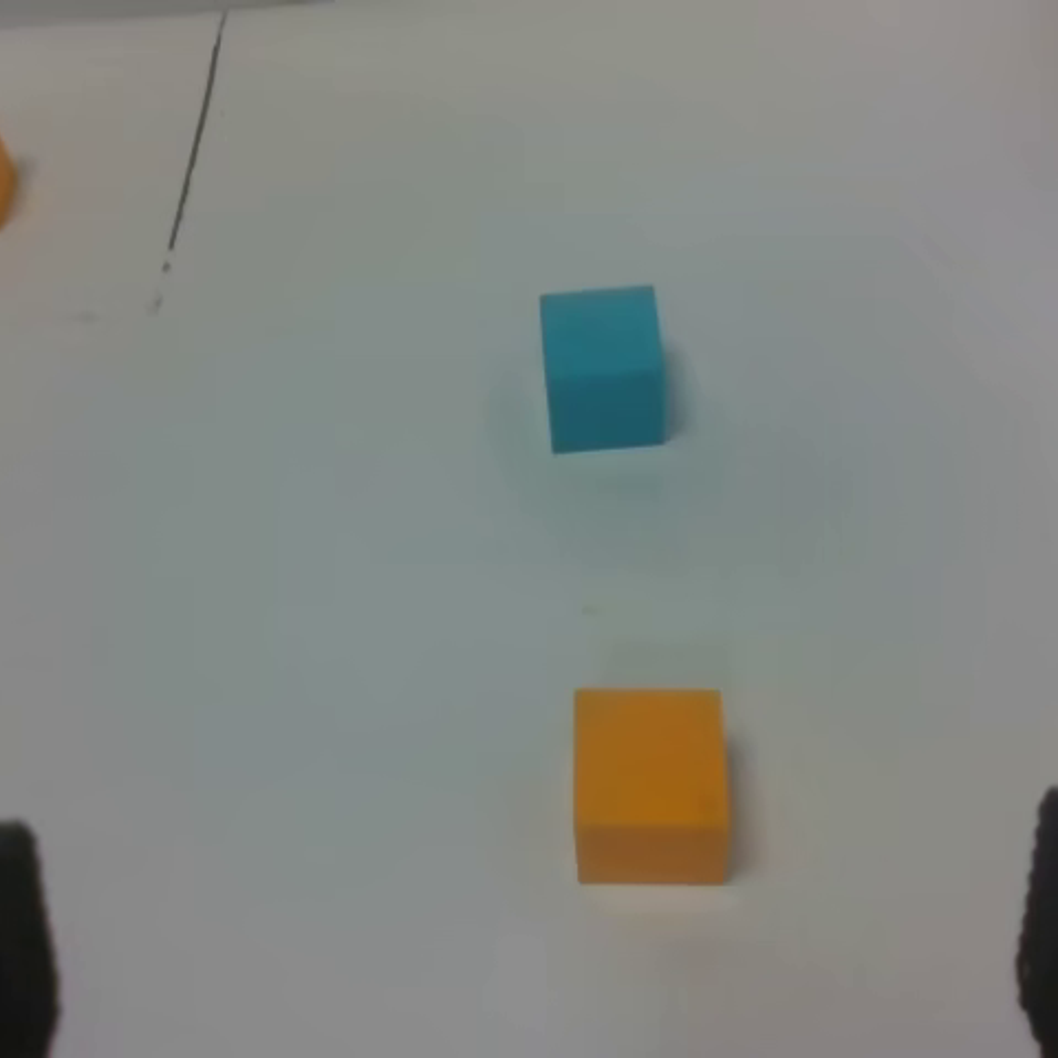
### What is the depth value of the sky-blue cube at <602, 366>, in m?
0.443

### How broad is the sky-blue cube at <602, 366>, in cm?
4.0

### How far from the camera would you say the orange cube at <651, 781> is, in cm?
34.7

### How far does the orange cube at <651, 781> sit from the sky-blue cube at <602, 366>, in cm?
15.3

